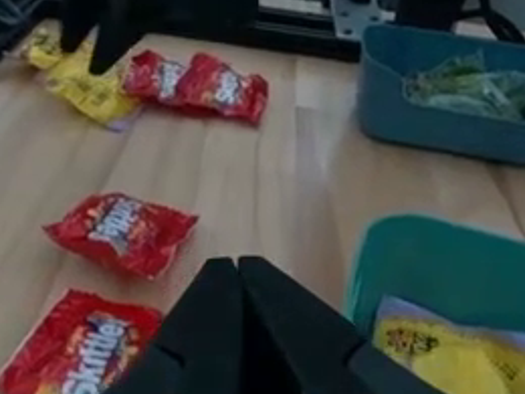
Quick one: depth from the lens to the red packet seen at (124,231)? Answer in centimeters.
About 33.0 centimeters from the camera.
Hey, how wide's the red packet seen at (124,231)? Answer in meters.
It's about 0.057 meters across.
